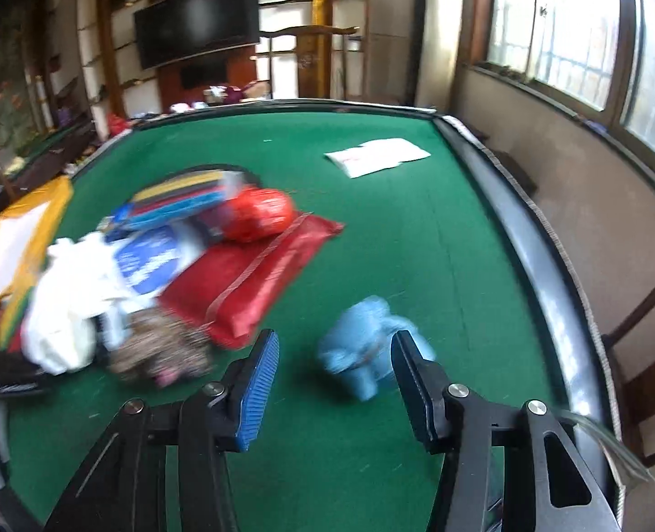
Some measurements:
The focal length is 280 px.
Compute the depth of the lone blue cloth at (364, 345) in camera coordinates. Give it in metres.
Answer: 0.139 m
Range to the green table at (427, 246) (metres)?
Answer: 0.237 m
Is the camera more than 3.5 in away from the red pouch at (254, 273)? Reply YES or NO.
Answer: YES
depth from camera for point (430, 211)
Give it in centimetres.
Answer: 27.3 cm
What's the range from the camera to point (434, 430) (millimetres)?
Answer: 62 mm
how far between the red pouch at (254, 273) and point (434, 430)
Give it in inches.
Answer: 6.0 in
